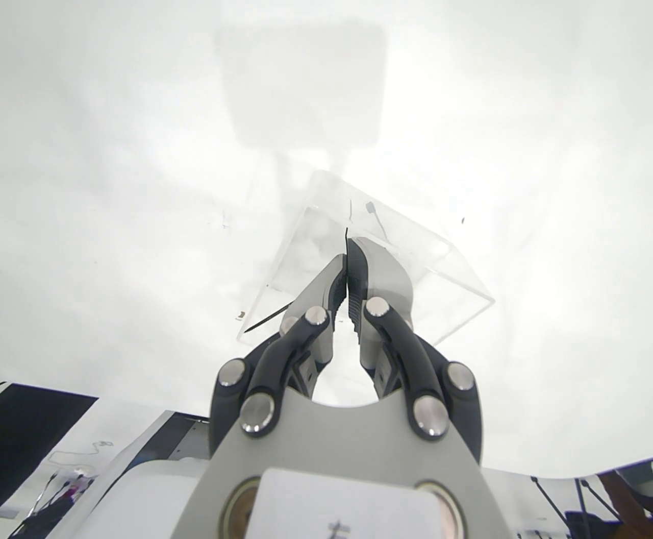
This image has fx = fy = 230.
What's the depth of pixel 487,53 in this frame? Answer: 8.6 centimetres.
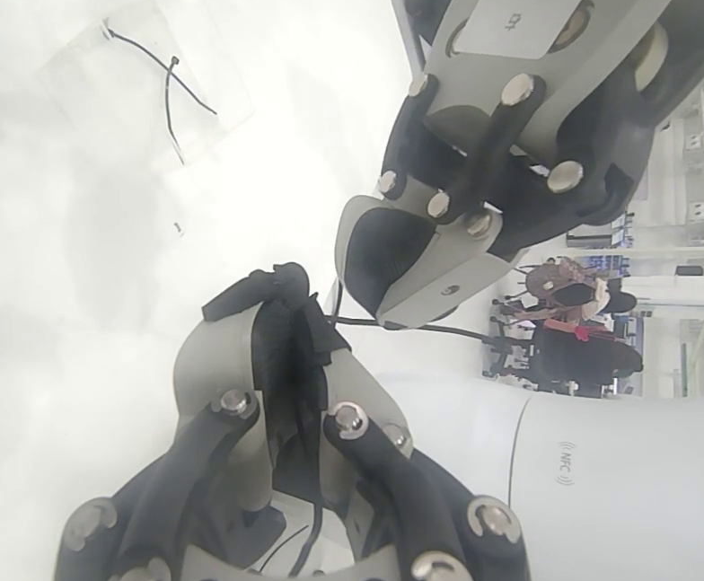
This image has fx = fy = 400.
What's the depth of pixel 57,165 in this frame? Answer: 23.5 centimetres.
